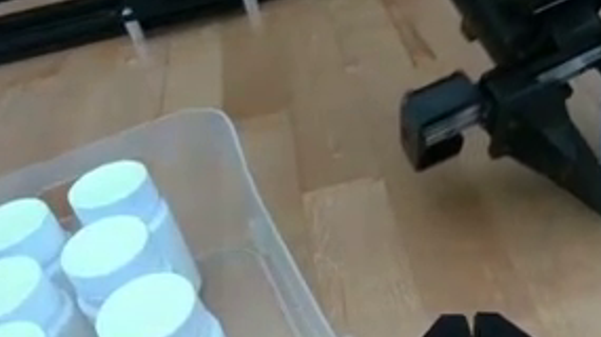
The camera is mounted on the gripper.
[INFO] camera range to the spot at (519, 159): 35 cm
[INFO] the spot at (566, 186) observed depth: 33 cm
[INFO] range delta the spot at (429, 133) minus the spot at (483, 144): -8 cm
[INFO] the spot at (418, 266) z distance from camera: 33 cm
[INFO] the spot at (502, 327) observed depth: 10 cm
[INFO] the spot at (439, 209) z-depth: 36 cm
